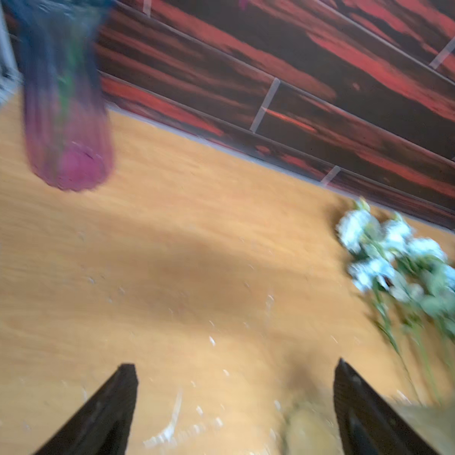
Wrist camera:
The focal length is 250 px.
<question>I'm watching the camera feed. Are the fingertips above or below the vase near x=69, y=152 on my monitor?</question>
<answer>below</answer>
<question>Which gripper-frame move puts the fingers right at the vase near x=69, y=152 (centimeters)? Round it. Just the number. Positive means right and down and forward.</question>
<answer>(-20, -3, 27)</answer>
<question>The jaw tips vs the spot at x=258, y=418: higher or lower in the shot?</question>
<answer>higher</answer>
